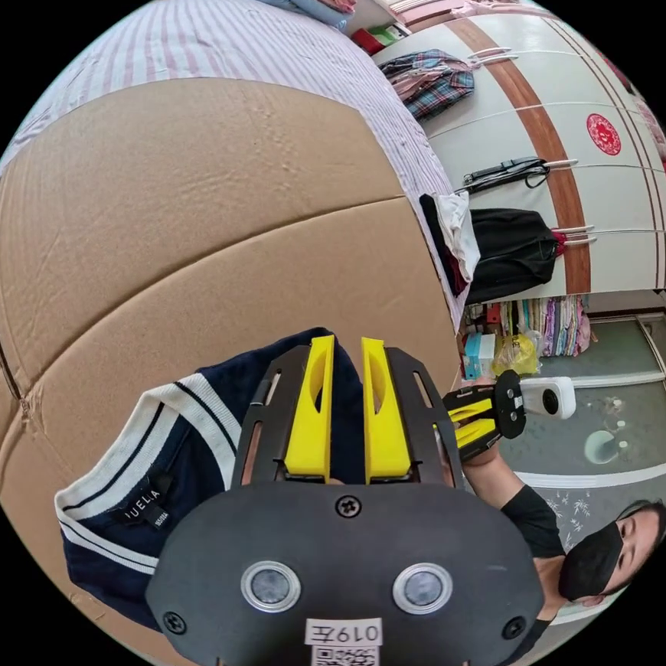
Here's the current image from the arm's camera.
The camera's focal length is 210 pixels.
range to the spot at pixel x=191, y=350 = 18.8cm
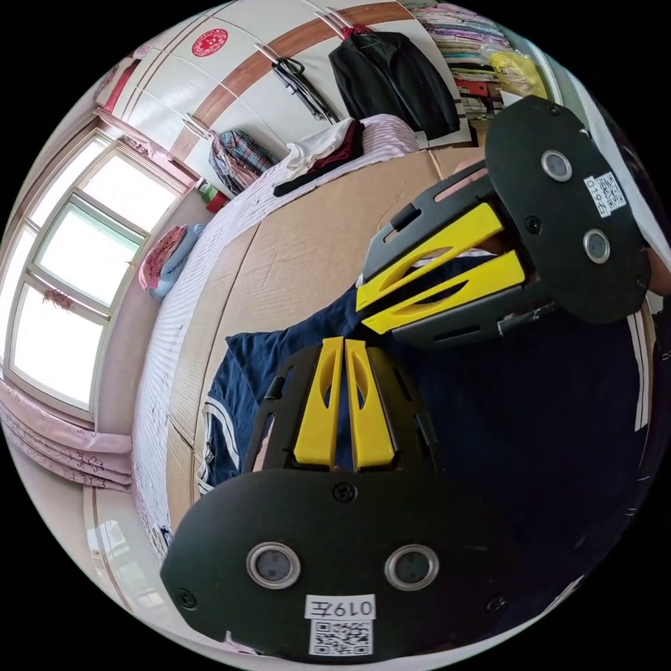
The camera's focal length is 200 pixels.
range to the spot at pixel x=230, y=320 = 50.9cm
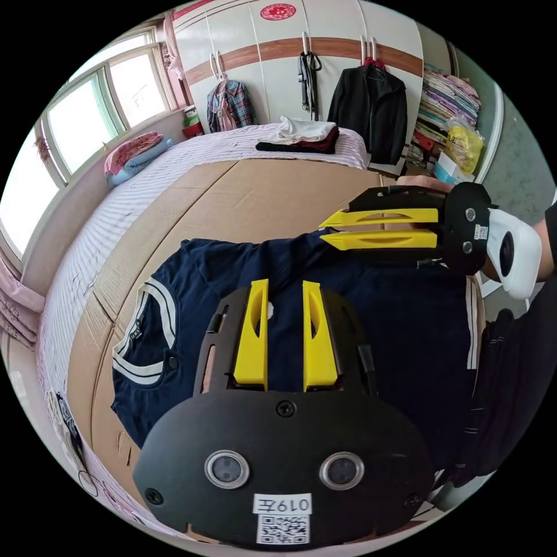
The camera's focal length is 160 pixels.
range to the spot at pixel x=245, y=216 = 43.6cm
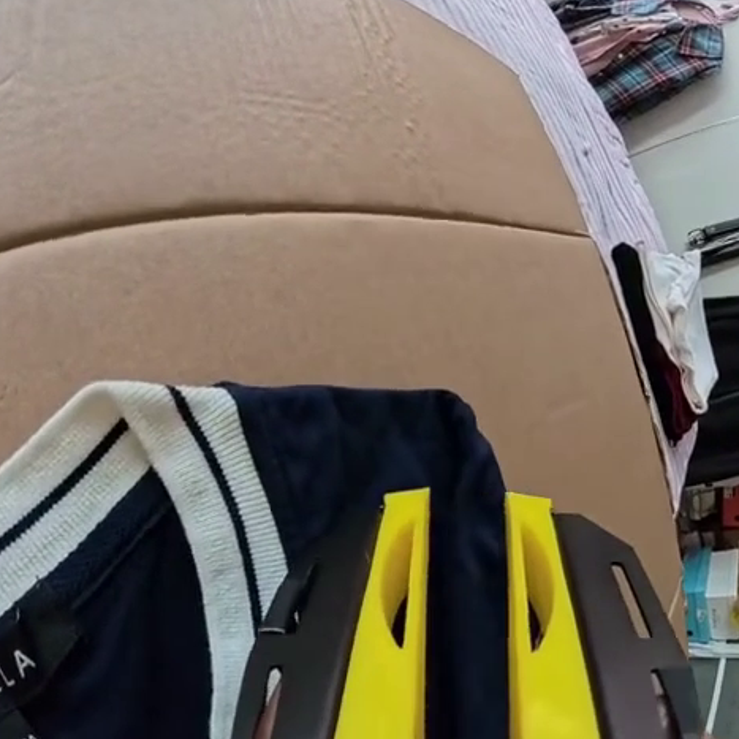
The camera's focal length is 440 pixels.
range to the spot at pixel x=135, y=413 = 16.0cm
